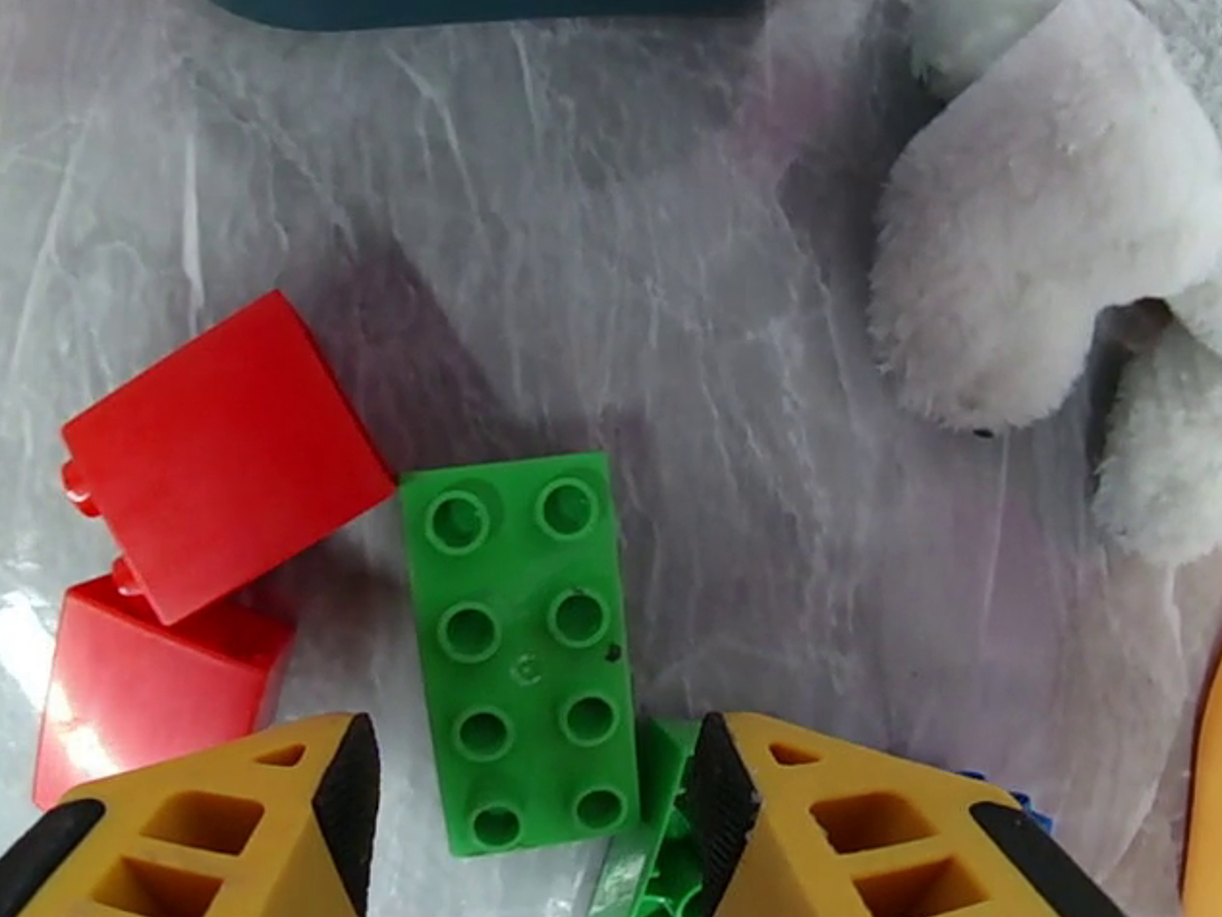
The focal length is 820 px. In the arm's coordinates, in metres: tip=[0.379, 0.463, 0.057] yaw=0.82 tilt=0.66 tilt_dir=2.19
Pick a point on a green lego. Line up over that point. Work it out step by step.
Green lego: pixel (526, 651)
Spot straight below the gripper: (523, 703)
Offset right in the picture ≈ 0.000 m
Offset up in the picture ≈ 0.008 m
Picture right, in the arm's axes = (cos(yaw), sin(yaw)) = (cos(0.82), sin(0.82)) = (0.682, 0.731)
Picture up, in the arm's axes = (-sin(yaw), cos(yaw)) = (-0.731, 0.682)
Move = offset right × picture right + offset up × picture up = 0.000 × (0.682, 0.731) + 0.008 × (-0.731, 0.682) = (-0.006, 0.005) m
Goal = tip + move = (0.379, 0.463) + (-0.006, 0.005) = (0.373, 0.468) m
Distance to move = √((-0.006)² + 0.005²) = 0.008 m
Lined up before moving (within 0.02 m)? 0.008 < 0.02, so yes
